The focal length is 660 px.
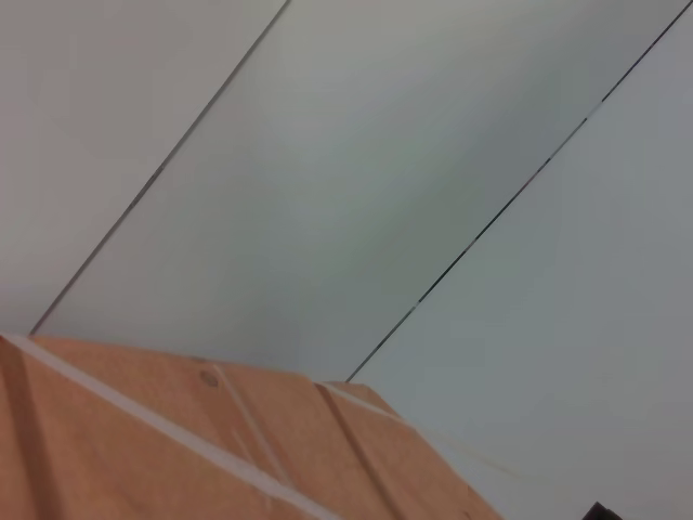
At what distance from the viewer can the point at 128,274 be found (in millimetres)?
673

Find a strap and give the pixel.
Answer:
[157, 424]

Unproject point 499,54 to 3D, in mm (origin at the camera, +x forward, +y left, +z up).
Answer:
(711, -172, 223)

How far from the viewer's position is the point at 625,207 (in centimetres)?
73.2

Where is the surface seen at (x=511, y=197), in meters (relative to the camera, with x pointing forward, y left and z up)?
(0.791, -0.206, 0.078)

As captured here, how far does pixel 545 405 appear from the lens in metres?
0.731

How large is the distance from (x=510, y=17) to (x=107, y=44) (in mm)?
404

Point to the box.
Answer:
[164, 465]

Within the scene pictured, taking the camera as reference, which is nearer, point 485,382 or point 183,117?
point 183,117

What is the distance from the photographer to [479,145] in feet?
2.492

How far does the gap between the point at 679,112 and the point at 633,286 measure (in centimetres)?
19.8

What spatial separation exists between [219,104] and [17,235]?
21.5 cm

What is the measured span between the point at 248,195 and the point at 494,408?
0.366 meters

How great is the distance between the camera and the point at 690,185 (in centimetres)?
70.7

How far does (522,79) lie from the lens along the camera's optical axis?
0.736 metres

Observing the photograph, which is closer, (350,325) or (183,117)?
(183,117)

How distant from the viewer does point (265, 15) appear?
602 mm

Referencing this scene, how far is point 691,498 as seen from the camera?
653 mm

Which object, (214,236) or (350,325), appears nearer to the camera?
(214,236)
